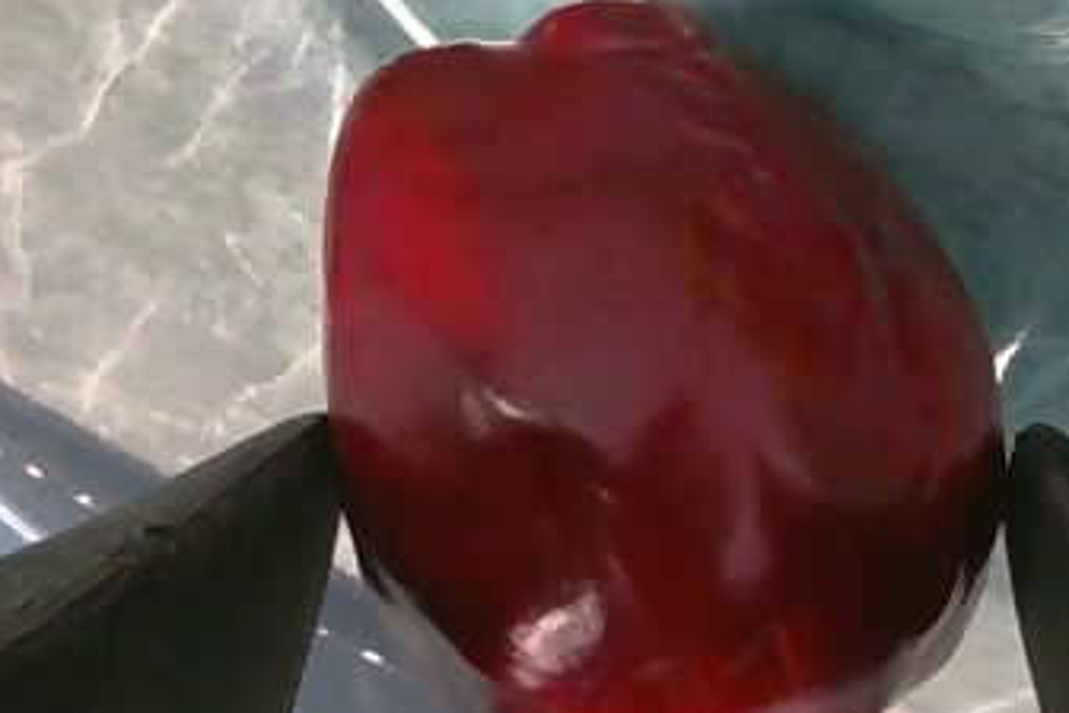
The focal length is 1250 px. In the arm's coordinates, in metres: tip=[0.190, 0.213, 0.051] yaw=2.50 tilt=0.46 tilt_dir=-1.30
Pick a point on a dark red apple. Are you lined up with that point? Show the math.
Dark red apple: pixel (666, 418)
Going straight down, the gripper lands at: (664, 447)
Offset right in the picture ~ 0.011 m
Offset up in the picture ~ 0.027 m
Picture right, in the arm's axes = (cos(yaw), sin(yaw)) = (cos(2.50), sin(2.50)) = (-0.801, 0.598)
Picture up, in the arm's axes = (-sin(yaw), cos(yaw)) = (-0.598, -0.801)
Move = offset right * picture right + offset up * picture up = 0.011 * (-0.801, 0.598) + 0.027 * (-0.598, -0.801) = (-0.025, -0.015) m
Target = tip + move = (0.190, 0.213) + (-0.025, -0.015) = (0.165, 0.198) m
Length of the move = sqrt((-0.025)**2 + (-0.015)**2) = 0.029 m
Lined up (within 0.02 m)? 0.029 >= 0.02, so no
